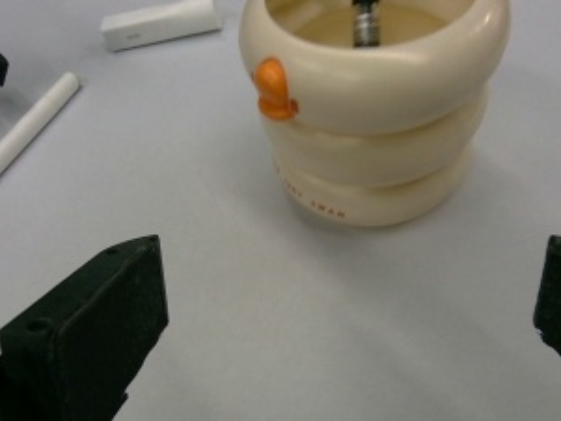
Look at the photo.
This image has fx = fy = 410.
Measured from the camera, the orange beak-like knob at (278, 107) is 14.4 centimetres away.
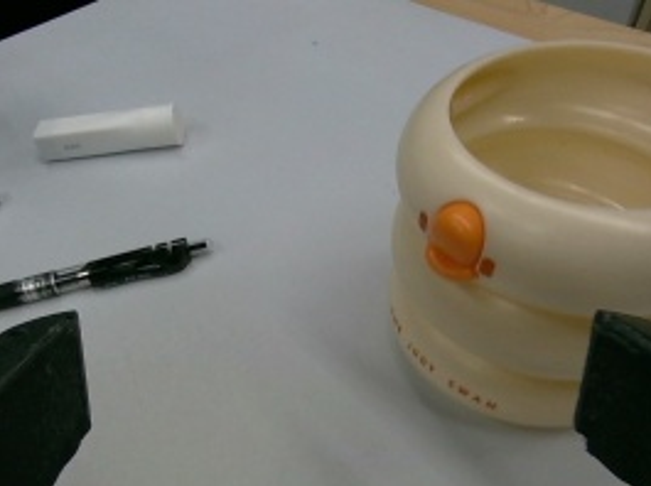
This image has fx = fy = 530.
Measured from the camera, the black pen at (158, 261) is 25.5 centimetres away.
